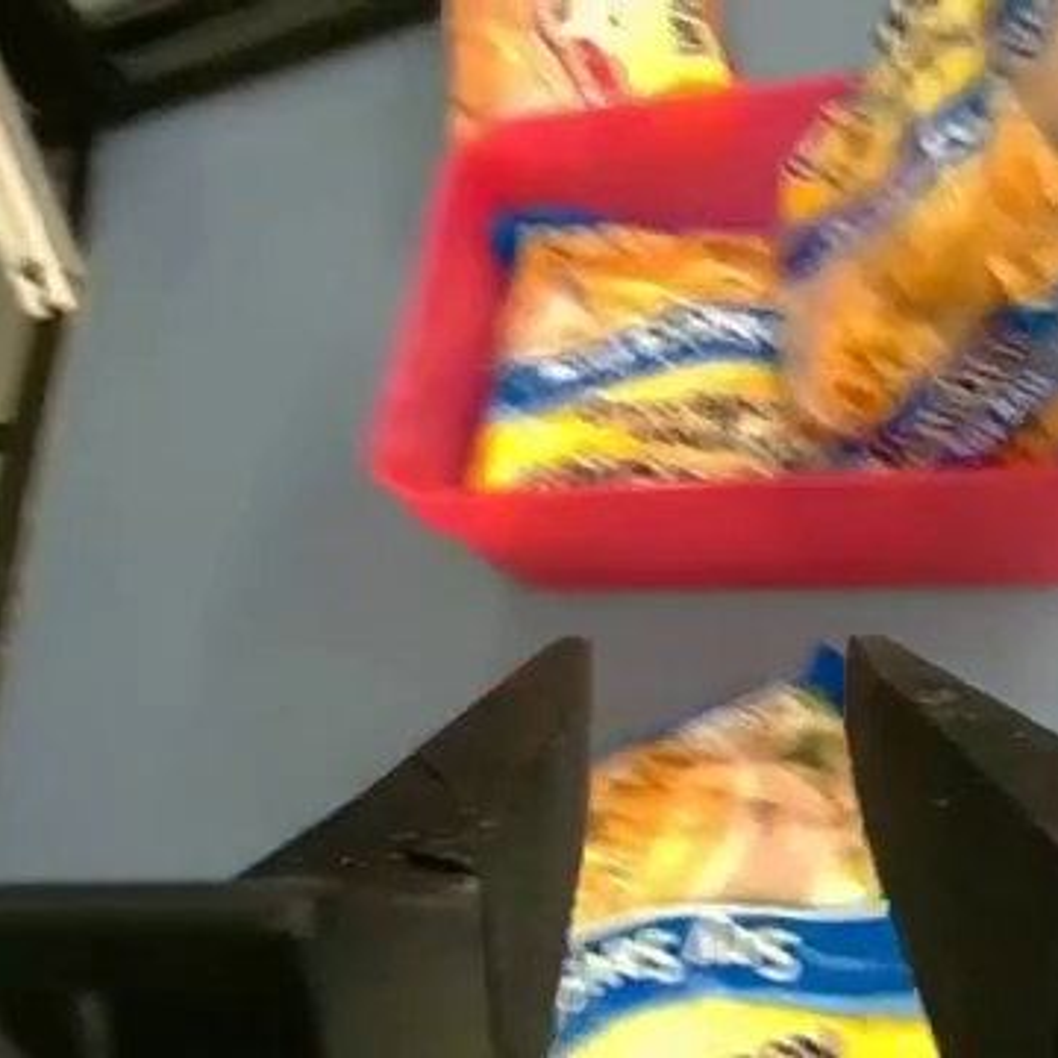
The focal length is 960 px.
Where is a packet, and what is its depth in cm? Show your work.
Position in the image: (548, 54)
Edge pixels: (455, 69), (725, 60)
Span in the image = sqrt((725 - 455)^2 + (69 - 60)^2) = 270 px
Actual span ≈ 9.8 cm
Depth = focal length * actual span / span in the image = 960 * 9.8 / 270 = 34.8 cm
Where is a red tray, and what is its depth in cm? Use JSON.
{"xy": [650, 163], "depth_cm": 27.4}
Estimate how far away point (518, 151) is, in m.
0.27
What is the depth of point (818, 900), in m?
0.19
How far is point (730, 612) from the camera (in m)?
0.26
